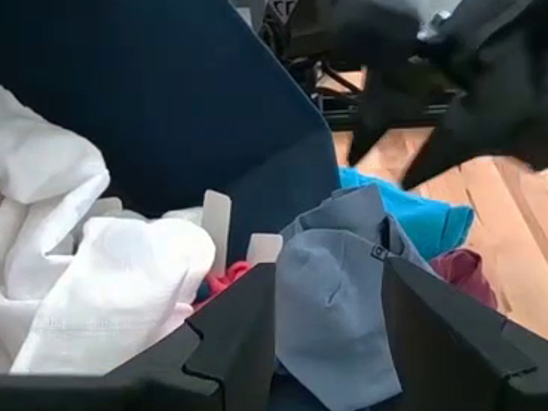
(1) Range to the spot at pixel (x=529, y=258)? Roughly is fine.
Solution: About 41 cm from the camera.
(2) Compute the norm of the vector from the spot at pixel (x=495, y=85) to the spot at pixel (x=470, y=398). Roughly is fine.
Solution: I'd say 22 cm.
(3) How much farther from the camera is the spot at pixel (x=495, y=85) than the spot at pixel (x=413, y=307)? Roughly is fine.
Solution: About 16 cm further away.
